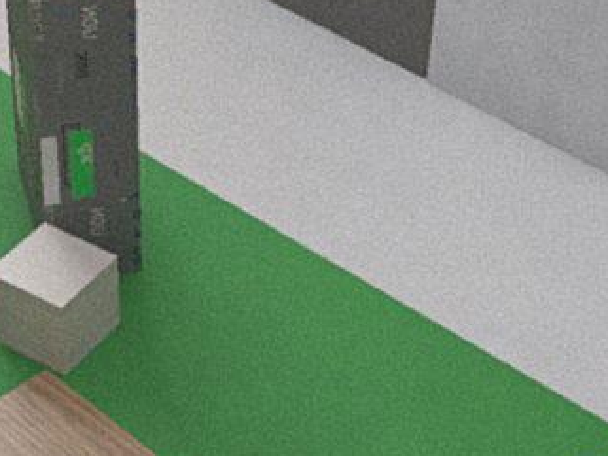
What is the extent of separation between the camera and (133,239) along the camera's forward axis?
815 mm

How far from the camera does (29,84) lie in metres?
0.77

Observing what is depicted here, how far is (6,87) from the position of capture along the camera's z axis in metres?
0.94

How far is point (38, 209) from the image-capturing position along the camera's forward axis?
815 mm

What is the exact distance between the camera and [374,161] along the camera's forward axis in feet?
6.95

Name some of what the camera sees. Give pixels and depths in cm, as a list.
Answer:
- cube (53, 298): 75.5 cm
- box (72, 42): 73.9 cm
